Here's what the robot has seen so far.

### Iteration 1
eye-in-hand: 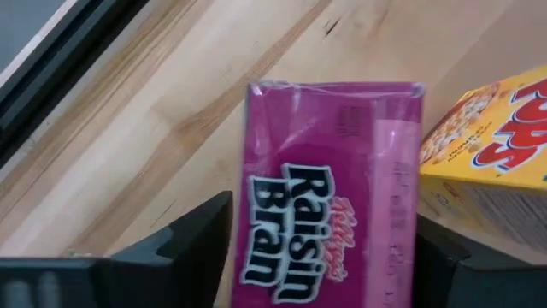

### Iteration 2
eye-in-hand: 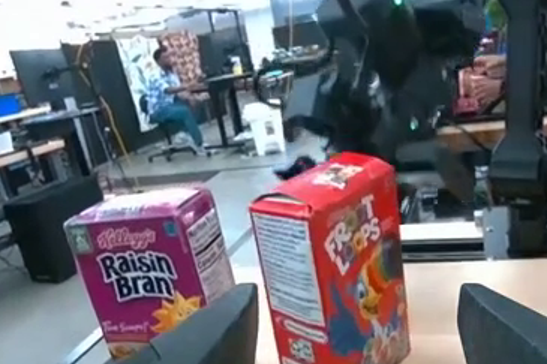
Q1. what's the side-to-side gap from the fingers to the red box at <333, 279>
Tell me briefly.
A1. 0.5 centimeters to the left, more or less.

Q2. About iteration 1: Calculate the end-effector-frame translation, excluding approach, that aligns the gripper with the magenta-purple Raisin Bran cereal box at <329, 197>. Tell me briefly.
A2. About 0.3 centimeters to the right and 2.4 centimeters up.

